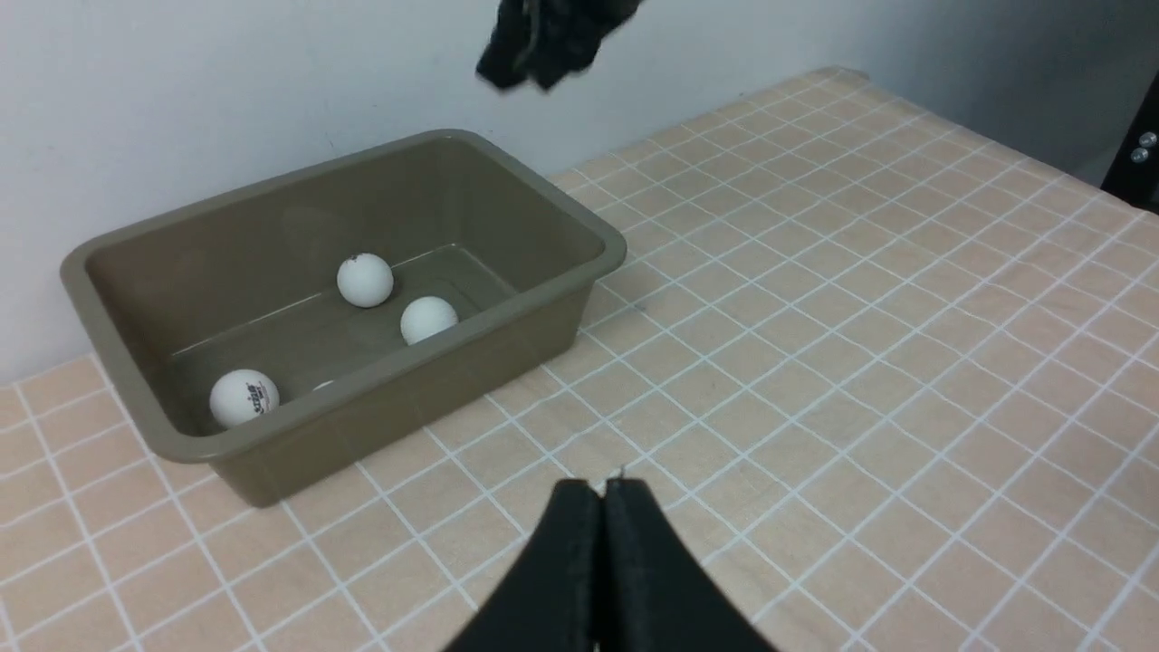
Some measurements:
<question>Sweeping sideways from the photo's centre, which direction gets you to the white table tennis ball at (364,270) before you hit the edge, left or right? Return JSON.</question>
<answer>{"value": "left"}</answer>
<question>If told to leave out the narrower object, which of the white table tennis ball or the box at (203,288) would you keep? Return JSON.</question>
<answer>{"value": "the box"}</answer>
